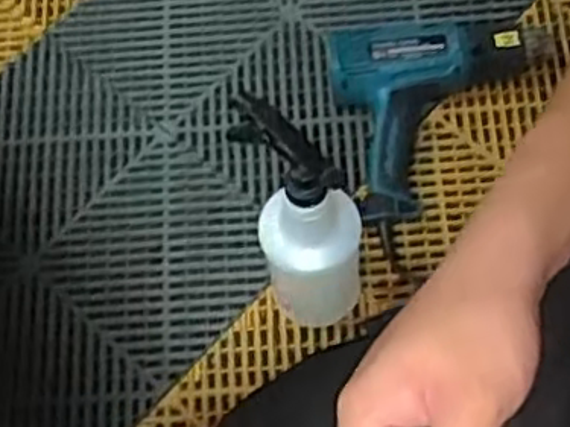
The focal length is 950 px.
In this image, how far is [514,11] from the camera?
1032 millimetres

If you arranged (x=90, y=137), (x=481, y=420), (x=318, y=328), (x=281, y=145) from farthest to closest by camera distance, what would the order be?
(x=90, y=137) → (x=318, y=328) → (x=281, y=145) → (x=481, y=420)

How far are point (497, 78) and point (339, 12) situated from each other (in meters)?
0.190

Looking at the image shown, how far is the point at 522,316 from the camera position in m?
0.383

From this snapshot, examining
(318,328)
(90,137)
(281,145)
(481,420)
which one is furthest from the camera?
(90,137)

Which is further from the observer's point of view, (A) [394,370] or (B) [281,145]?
(B) [281,145]

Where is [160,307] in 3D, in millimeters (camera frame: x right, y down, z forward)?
(-123, 93, 942)

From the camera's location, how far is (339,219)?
764 millimetres

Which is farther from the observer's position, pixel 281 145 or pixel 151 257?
pixel 151 257

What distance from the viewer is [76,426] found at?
35.12 inches

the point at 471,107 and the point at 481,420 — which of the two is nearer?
the point at 481,420

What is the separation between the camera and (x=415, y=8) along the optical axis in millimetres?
1030

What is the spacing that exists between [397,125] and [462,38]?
108mm

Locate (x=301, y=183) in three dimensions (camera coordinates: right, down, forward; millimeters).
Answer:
(12, -22, 688)

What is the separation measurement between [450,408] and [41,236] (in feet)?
2.224

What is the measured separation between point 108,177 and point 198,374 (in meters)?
0.232

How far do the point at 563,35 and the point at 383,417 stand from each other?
2.440 feet

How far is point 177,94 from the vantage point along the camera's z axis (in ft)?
3.376

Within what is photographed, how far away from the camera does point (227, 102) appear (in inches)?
40.15

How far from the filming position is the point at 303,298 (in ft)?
3.024

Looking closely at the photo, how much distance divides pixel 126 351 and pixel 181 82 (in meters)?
0.301

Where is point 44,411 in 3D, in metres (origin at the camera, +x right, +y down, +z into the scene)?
(-0.228, 0.187, 0.904)

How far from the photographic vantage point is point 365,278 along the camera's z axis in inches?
36.55
